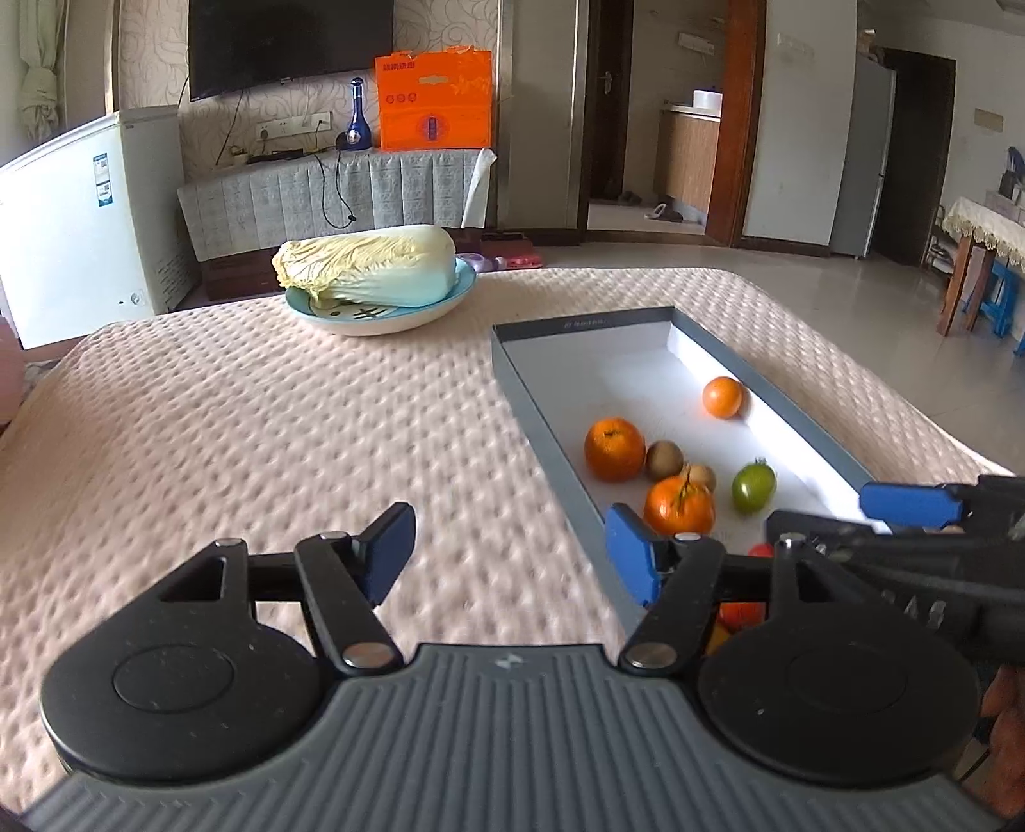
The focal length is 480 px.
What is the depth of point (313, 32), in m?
1.41
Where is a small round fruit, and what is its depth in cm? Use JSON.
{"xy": [614, 446], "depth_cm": 27.3}
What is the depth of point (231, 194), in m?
1.45
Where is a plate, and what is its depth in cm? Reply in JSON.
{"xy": [346, 322], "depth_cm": 40.5}
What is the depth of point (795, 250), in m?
2.57
